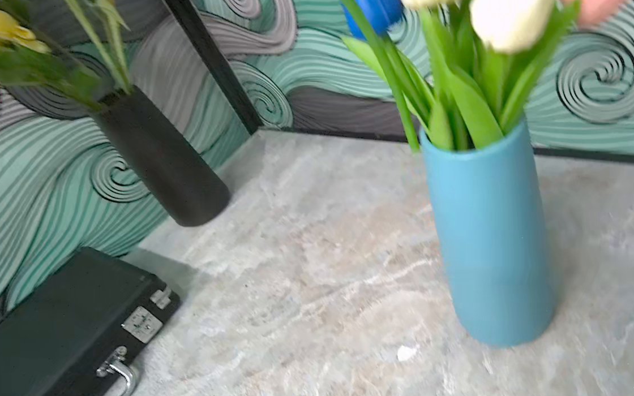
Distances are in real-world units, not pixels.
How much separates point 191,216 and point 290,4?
37.7 centimetres

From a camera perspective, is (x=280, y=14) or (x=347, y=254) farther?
(x=280, y=14)

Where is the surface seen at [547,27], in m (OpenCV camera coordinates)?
(0.120, -0.084, 0.179)

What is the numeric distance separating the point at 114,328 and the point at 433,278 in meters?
0.39

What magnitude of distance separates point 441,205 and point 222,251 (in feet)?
1.51

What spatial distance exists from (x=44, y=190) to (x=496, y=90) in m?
0.73

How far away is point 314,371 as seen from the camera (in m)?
0.43

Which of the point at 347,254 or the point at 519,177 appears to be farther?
the point at 347,254

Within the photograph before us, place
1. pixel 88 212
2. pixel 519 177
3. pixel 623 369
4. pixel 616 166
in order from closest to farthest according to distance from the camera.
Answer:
pixel 519 177
pixel 623 369
pixel 616 166
pixel 88 212

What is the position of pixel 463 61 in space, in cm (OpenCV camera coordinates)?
(8.3, -7.3, 20.4)

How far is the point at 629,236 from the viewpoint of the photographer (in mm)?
354

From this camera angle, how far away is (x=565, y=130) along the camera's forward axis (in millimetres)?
481

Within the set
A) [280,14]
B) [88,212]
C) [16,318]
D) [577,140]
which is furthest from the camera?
[88,212]

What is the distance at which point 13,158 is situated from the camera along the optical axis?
2.266ft

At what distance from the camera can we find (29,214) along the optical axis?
0.71 metres

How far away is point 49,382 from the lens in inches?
19.74

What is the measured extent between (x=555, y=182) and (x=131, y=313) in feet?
1.87

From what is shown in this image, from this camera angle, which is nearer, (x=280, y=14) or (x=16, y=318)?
(x=16, y=318)

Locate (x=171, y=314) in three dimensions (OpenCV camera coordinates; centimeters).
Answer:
(-19.0, 15.0, 58.8)

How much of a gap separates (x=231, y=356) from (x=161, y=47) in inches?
22.84

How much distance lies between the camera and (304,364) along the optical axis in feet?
1.44

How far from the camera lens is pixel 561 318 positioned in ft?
1.10

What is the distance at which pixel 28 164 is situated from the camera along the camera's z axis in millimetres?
703
